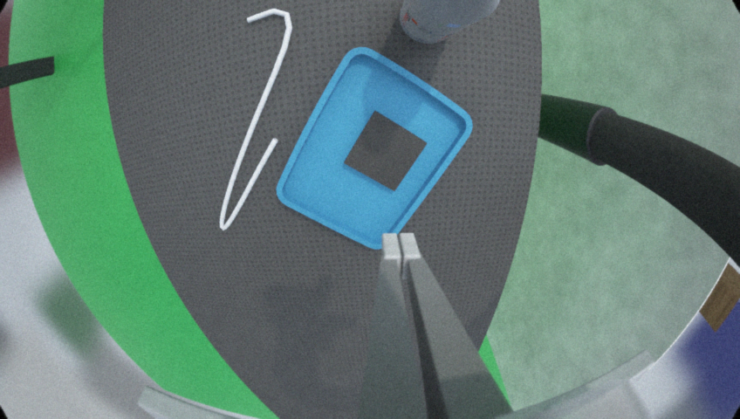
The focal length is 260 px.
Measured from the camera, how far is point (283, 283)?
0.39 meters

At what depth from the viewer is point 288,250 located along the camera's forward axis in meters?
0.36

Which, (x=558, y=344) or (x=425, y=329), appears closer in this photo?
(x=425, y=329)

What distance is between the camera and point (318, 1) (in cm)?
21.5

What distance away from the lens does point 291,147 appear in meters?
0.29

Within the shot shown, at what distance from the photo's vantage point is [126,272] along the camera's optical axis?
1.60 metres

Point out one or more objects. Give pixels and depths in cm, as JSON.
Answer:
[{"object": "tray", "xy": [339, 129], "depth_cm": 28.1}, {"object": "tile", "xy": [385, 151], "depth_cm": 28.4}]

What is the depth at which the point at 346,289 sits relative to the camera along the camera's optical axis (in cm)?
39.4

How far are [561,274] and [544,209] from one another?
23.0 cm

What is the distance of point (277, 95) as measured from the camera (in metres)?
0.26

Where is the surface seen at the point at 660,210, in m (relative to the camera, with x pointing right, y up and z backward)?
(0.585, -0.003, -0.287)

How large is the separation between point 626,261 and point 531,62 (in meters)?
0.52

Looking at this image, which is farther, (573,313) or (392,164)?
(573,313)

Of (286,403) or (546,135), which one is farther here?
(286,403)

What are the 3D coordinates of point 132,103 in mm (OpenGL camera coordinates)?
(-354, 158, -249)

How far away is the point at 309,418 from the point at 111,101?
1.07 metres

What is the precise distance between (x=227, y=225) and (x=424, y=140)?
289 mm

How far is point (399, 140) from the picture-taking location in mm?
278
